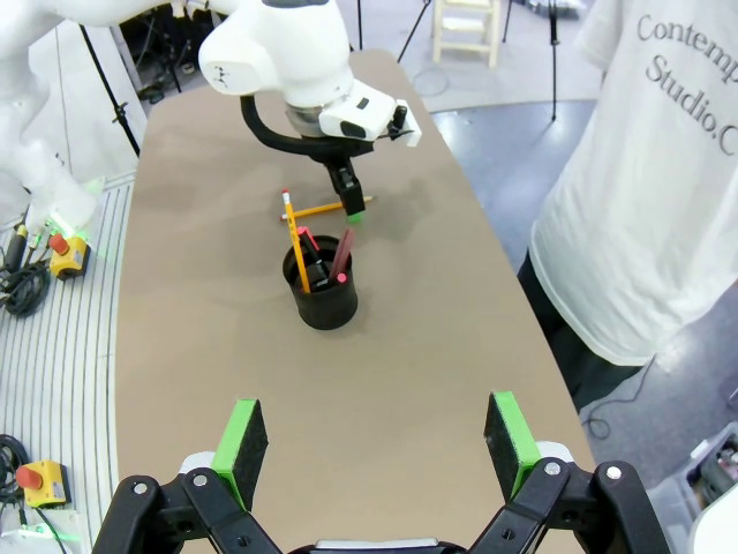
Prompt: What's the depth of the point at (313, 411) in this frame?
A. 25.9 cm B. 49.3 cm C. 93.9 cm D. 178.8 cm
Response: B.

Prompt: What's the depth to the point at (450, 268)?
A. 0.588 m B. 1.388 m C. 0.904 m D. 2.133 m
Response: A.

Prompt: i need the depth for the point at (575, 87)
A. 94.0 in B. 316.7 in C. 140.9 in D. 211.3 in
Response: A.

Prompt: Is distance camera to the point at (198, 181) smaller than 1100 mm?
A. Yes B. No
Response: A.

